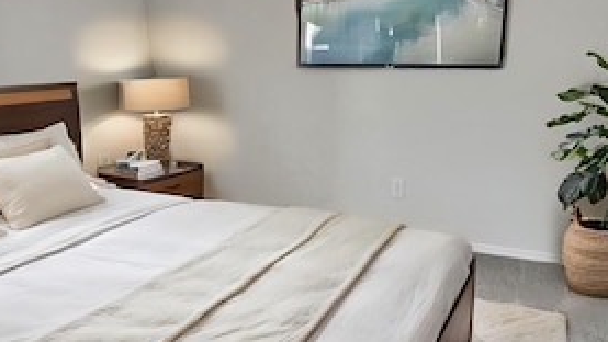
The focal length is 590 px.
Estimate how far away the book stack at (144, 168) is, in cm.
390.2
